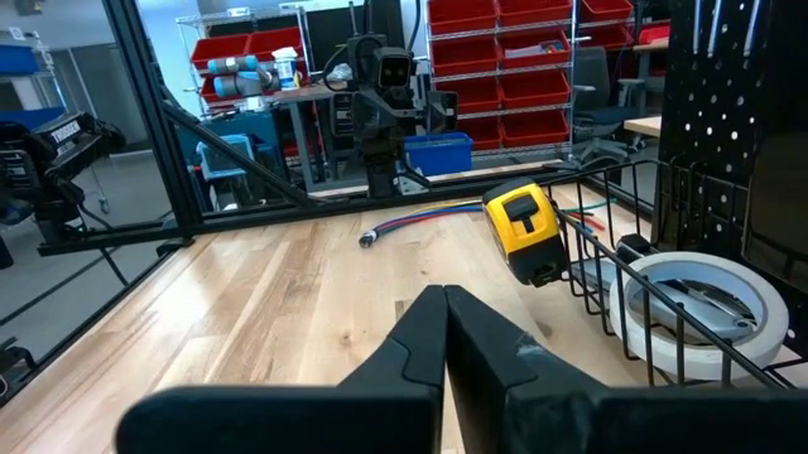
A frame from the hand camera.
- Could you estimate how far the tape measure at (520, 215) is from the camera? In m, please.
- Roughly 0.331 m from the viewpoint.
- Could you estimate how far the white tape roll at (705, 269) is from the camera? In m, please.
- Roughly 0.294 m from the viewpoint.
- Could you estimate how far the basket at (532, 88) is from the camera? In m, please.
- Roughly 3.124 m from the viewpoint.
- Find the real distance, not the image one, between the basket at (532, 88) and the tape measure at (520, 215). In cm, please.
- About 313.2 cm, straight-line.
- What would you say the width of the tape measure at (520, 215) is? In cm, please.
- I'd estimate 5.0 cm.
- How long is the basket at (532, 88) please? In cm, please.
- I'd put the basket at (532, 88) at 51.5 cm.
